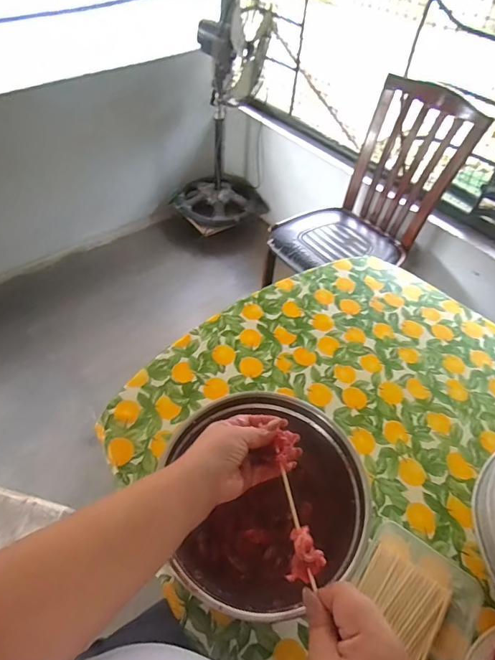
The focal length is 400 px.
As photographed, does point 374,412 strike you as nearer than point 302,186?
Yes

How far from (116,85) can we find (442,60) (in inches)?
49.17

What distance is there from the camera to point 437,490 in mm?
675

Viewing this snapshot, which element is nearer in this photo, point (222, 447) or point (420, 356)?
point (222, 447)

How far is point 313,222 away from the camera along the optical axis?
1618 millimetres

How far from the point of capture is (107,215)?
2044 millimetres

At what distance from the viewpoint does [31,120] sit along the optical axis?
5.291 ft

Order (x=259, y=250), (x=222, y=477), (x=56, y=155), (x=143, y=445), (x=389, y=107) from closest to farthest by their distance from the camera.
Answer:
(x=222, y=477) < (x=143, y=445) < (x=389, y=107) < (x=56, y=155) < (x=259, y=250)

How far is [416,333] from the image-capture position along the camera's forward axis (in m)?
0.885

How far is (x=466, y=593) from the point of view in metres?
0.574

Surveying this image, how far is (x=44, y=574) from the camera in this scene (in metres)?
0.316

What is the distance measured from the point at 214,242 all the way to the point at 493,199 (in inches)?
48.37

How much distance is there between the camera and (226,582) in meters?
0.536

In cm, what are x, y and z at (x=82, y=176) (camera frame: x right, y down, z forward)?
(-77.6, -72.2, 189.9)

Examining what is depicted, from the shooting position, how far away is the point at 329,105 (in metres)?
1.736

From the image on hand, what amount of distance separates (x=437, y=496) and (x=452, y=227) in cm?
108.6

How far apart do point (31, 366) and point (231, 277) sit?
0.994 meters

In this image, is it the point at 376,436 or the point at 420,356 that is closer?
the point at 376,436

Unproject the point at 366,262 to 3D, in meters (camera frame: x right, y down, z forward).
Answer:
(0.307, -0.175, 1.035)

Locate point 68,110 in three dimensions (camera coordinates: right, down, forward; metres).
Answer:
(-0.735, -0.904, 1.658)

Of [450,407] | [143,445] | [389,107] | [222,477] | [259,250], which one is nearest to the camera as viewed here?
[222,477]

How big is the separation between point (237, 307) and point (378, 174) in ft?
3.282

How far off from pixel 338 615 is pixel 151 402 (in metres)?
0.488
